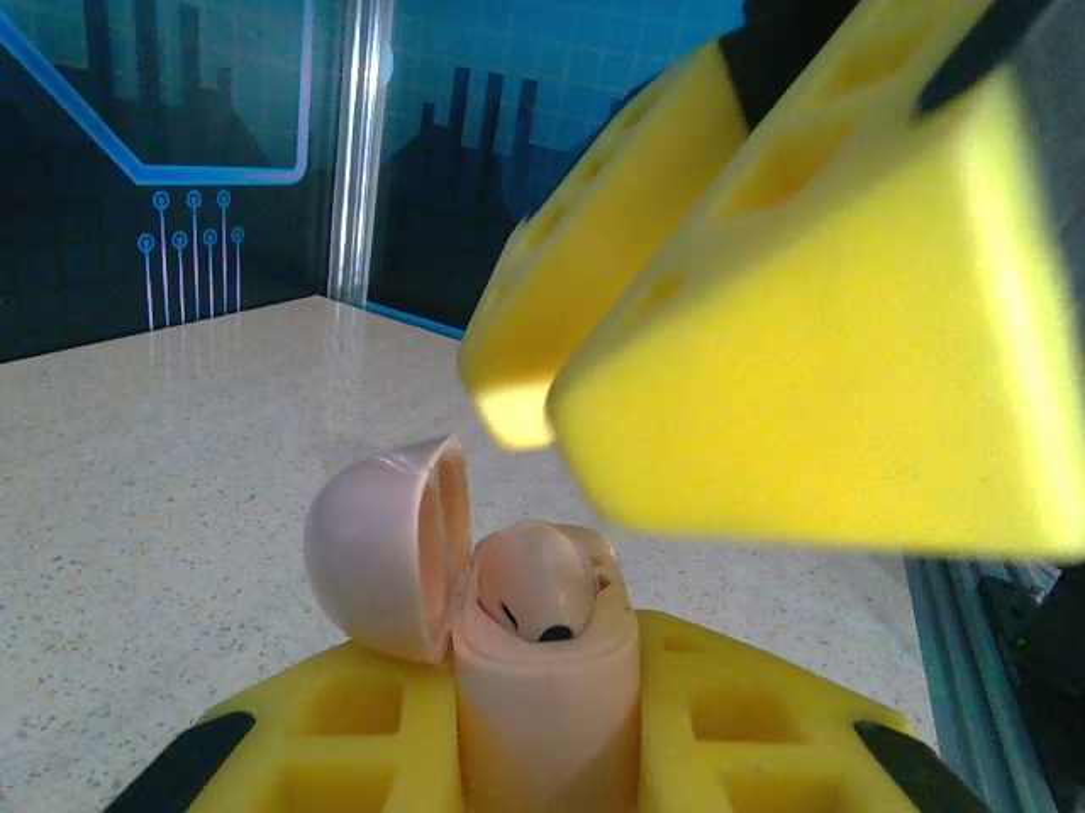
### To grasp the seated earbud at (536, 583), what opening width is needed?
To fit around the seated earbud at (536, 583), the fingers should spread 13 mm.

